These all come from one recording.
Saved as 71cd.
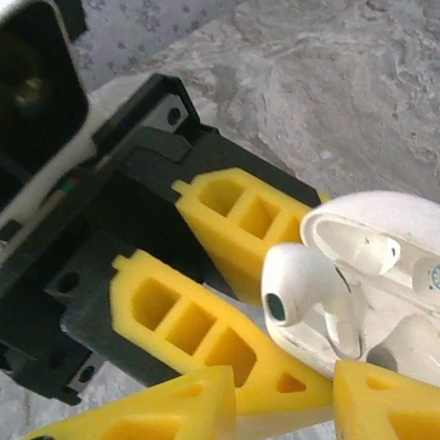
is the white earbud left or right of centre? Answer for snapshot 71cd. right
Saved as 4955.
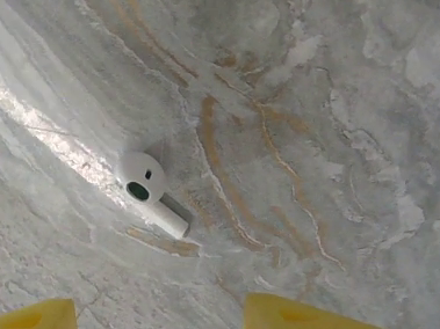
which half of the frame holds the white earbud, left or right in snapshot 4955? left
